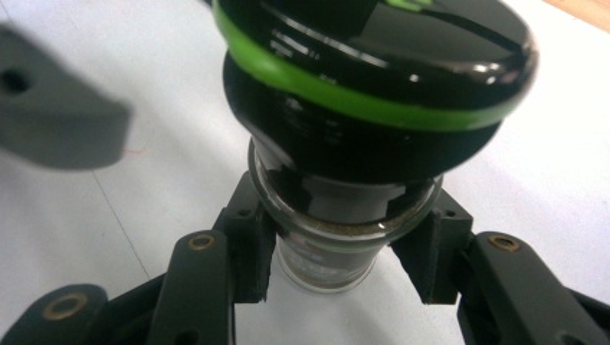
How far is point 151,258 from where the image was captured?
134 millimetres

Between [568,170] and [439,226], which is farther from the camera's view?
[568,170]

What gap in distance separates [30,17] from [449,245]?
0.946 feet

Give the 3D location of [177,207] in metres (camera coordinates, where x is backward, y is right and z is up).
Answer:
(-0.146, -0.059, -0.017)

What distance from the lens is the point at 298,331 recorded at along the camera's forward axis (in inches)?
4.75

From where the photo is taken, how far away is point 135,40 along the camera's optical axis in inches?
7.91

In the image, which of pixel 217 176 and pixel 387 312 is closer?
pixel 387 312

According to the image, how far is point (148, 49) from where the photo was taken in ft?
0.647

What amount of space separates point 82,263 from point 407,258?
13.3 cm

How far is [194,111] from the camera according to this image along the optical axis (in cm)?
17.3

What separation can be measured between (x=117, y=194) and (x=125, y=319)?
111 mm

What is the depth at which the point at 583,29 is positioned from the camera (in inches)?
7.94

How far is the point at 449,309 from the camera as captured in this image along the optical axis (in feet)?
0.403

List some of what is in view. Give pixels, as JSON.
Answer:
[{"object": "spice grinder", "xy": [360, 144]}]

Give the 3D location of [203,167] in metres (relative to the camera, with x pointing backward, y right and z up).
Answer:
(-0.156, -0.050, 0.002)

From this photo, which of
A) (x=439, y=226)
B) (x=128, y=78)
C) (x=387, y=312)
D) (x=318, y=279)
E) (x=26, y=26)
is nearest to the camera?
(x=439, y=226)

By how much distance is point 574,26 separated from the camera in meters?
0.203

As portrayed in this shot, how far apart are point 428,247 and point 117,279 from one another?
0.124m
